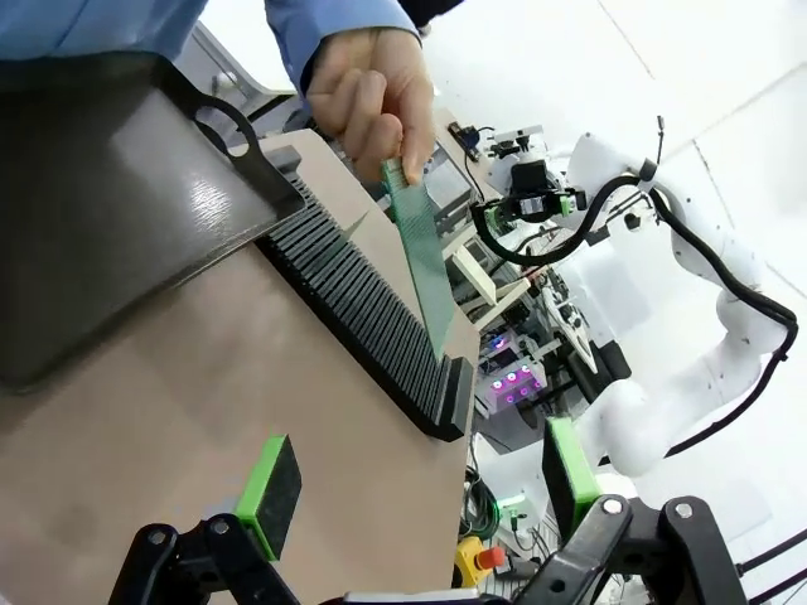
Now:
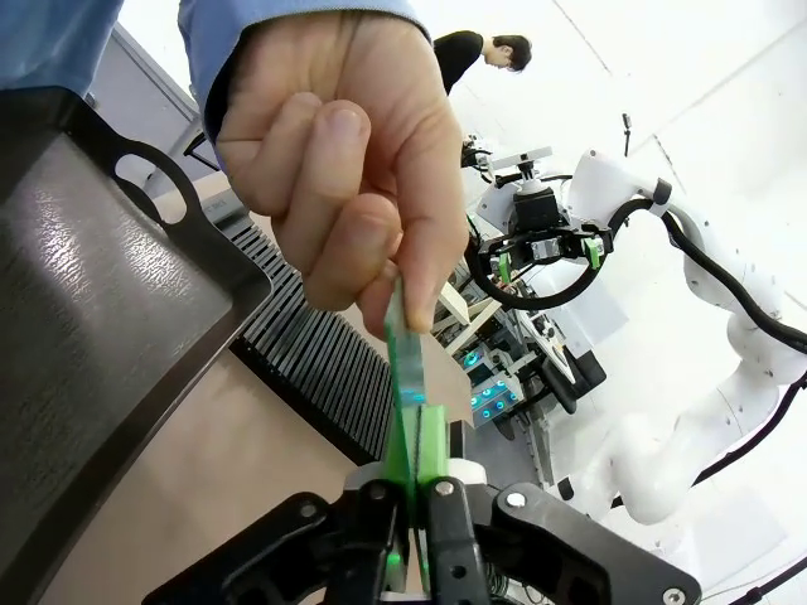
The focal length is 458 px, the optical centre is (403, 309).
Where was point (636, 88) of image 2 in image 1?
[676, 92]
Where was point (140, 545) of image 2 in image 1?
[190, 377]
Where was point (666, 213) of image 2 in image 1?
[652, 190]
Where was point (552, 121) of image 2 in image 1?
[593, 119]
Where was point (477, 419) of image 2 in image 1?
[500, 402]
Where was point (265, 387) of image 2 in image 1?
[297, 296]
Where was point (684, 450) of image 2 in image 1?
[666, 409]
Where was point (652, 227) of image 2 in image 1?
hidden
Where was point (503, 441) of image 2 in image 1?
[526, 429]
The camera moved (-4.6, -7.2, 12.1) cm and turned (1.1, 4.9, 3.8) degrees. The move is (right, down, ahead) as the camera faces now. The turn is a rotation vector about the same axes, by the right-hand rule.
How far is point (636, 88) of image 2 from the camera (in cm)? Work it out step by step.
Match in image 1: (676, 92)
Lens distortion: too large to triangulate
Depth: about 336.4 cm
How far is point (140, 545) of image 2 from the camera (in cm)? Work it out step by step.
Match in image 1: (190, 377)
Lens distortion: too large to triangulate
Depth: about 23.5 cm
